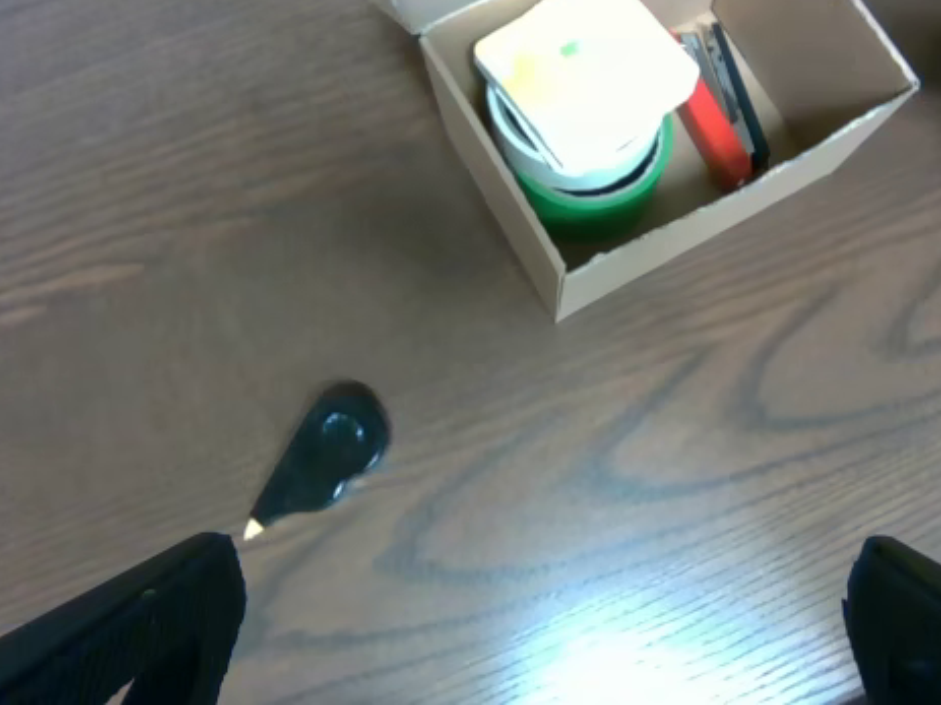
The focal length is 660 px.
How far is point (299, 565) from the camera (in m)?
0.355
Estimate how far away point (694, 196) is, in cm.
39.2
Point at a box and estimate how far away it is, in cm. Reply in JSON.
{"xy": [830, 78], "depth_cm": 34.7}
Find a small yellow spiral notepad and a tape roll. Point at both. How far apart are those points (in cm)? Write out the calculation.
Small yellow spiral notepad: pixel (590, 72), depth ≈ 30.5 cm
Tape roll: pixel (523, 157), depth ≈ 31.3 cm
Difference across the image ≈ 4.9 cm
Depth difference = 31.3 - 30.5 = 0.8 cm
Straight-line distance = sqrt(difference across the image^2 + depth difference^2) = sqrt(4.9^2 + 0.8^2) = 5.0 cm
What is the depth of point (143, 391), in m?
0.374
